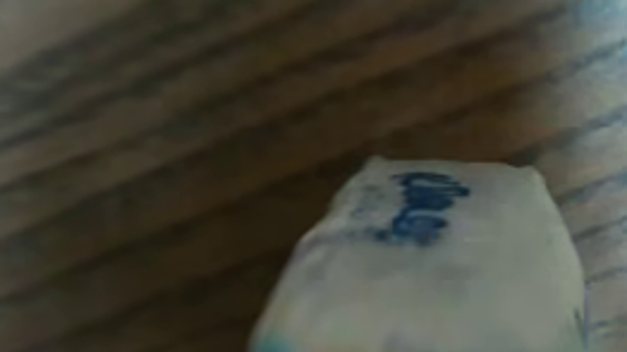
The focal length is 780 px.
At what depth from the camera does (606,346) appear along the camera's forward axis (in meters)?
0.10

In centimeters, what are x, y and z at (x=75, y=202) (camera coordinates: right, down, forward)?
(-3.0, 0.4, 10.7)

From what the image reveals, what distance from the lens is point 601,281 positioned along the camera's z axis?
9.8 cm

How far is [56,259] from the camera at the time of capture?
0.361 ft

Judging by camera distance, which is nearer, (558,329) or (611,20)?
(558,329)

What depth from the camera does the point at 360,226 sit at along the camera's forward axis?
7.7 cm

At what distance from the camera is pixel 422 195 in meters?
0.09

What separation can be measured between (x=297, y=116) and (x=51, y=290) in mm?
41

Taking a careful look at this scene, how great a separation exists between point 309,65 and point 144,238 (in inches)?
1.25

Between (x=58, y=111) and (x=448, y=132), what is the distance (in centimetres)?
4.8

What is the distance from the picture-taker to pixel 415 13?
0.09 m

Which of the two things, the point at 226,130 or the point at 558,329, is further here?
the point at 226,130

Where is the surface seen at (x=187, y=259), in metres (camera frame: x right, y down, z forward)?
(-0.016, 0.011, 0.107)

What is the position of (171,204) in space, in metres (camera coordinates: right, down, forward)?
(-0.018, 0.004, 0.105)

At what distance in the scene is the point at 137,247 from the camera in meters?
0.11

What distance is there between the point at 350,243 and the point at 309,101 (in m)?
0.03

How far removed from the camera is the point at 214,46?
0.10m

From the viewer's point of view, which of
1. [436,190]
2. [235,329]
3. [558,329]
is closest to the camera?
[558,329]

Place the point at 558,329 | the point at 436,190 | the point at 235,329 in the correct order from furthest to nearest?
1. the point at 235,329
2. the point at 436,190
3. the point at 558,329

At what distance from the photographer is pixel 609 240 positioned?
0.315 feet

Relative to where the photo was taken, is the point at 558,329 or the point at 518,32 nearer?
the point at 558,329

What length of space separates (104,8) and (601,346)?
0.249 feet
